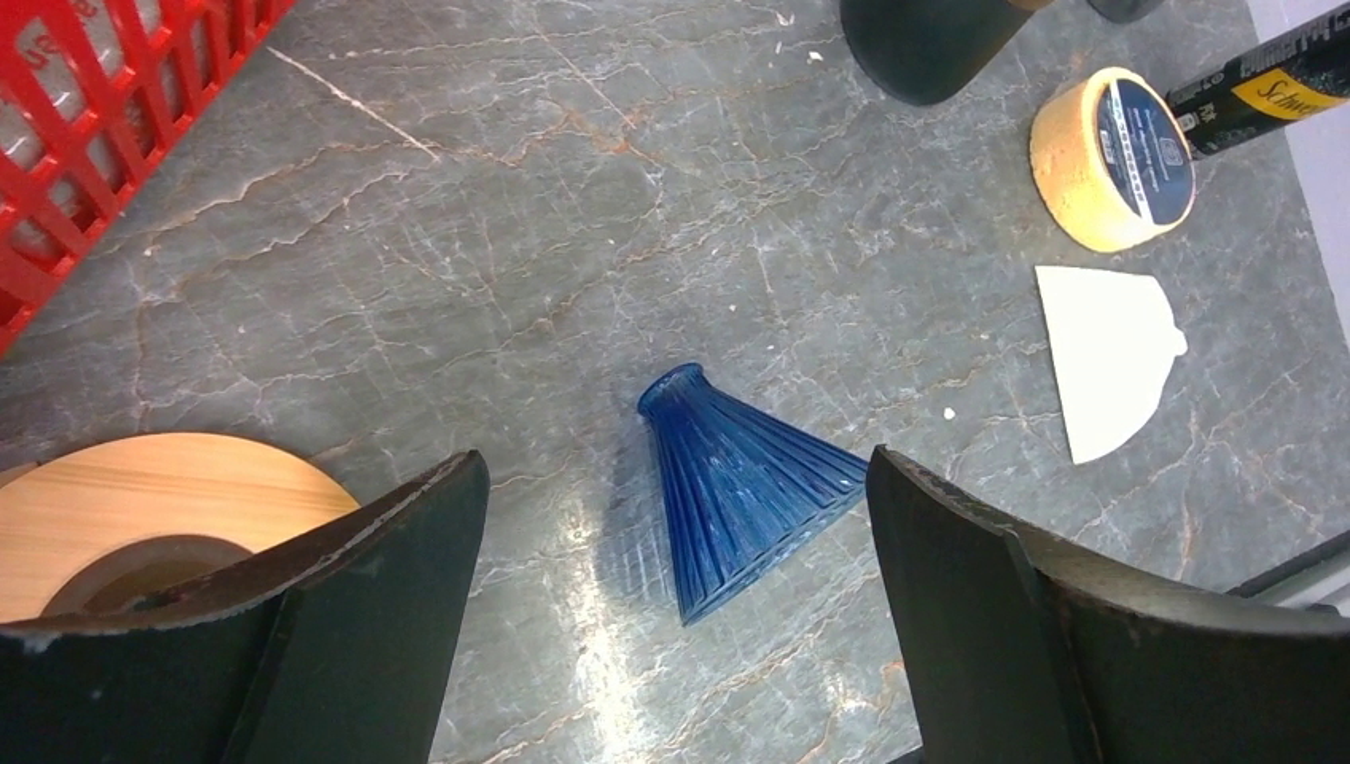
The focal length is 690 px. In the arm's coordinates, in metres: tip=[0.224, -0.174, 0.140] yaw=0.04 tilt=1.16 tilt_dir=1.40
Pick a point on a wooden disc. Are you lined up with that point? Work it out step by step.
Wooden disc: pixel (180, 484)
Spot straight below the gripper: (535, 503)
Error right in the picture ~ -0.109 m
Error up in the picture ~ 0.000 m
Picture right, in the arm's axes = (cos(yaw), sin(yaw)) = (cos(0.04), sin(0.04)) = (0.999, 0.040)
Picture up, in the arm's axes = (-sin(yaw), cos(yaw)) = (-0.040, 0.999)
Move = error right * picture right + error up * picture up = -0.109 * (0.999, 0.040) + 0.000 * (-0.040, 0.999) = (-0.109, -0.004) m
Goal = tip + move = (0.224, -0.174) + (-0.109, -0.004) = (0.115, -0.178) m
Distance to move = sqrt((-0.109)**2 + (-0.004)**2) = 0.109 m
Lined up (within 0.02 m)? 0.109 >= 0.02, so no
